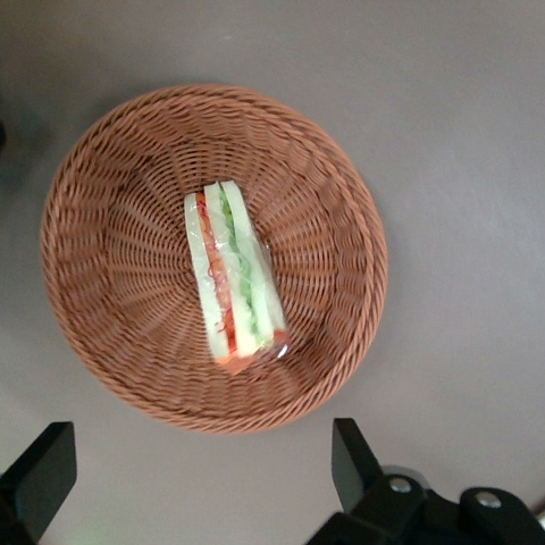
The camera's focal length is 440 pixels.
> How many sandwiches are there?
One sandwich
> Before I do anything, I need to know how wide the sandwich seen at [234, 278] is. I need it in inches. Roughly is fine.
2 inches
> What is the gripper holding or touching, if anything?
The gripper is not holding or touching anything.
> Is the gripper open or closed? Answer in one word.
Open
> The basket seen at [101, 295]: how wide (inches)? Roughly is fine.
11 inches
